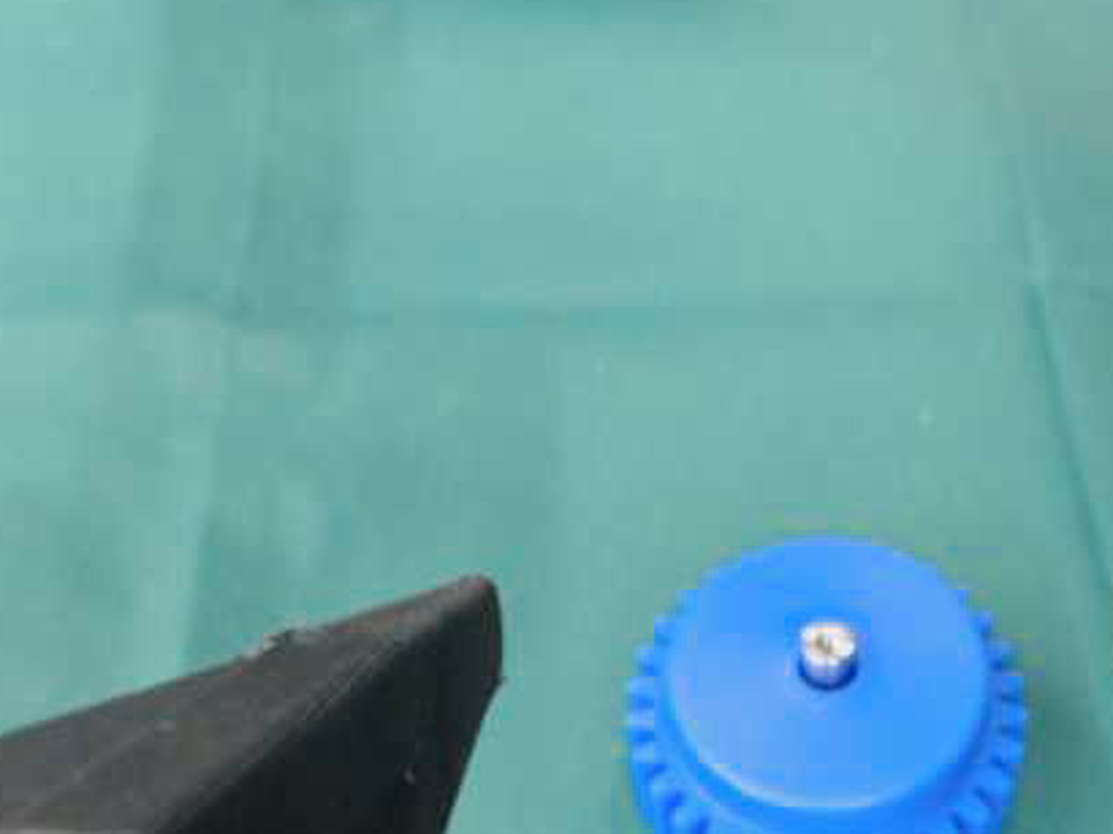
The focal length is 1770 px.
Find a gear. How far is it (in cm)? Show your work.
Location: (823, 726)
Edge pixels: (628, 737), (1024, 737)
Span in pixels = 1024 − 628 = 396 px
True span ≈ 8.8 cm
Depth = focal length × true span / span in pixels = 1770 × 8.8 / 396 = 39.3 cm
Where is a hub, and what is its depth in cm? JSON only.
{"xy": [823, 650], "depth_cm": 37.7}
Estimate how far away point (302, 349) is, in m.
0.486
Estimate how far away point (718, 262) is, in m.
0.506
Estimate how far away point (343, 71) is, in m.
0.556
